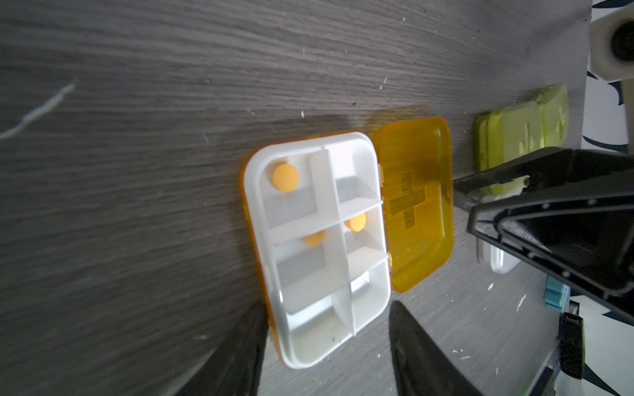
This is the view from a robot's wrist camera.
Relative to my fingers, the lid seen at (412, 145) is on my right.
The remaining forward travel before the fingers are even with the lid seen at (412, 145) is 6.8 centimetres.
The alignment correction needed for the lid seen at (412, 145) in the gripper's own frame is 5.4 centimetres to the right and 5.1 centimetres up.
